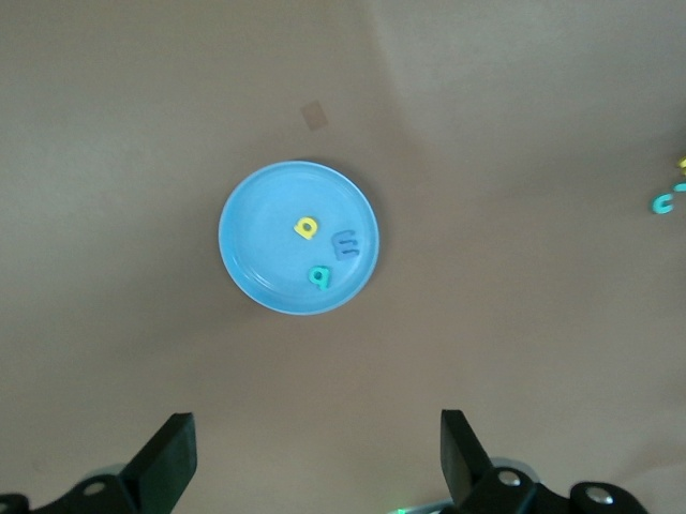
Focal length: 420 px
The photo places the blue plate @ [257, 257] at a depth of 21 in.
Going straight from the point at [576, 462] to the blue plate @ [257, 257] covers 24 in.
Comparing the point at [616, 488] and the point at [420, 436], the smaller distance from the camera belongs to the point at [616, 488].
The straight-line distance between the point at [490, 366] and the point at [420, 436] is 6 in.
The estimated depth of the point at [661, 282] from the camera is 23 in.
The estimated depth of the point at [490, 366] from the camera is 24 in.
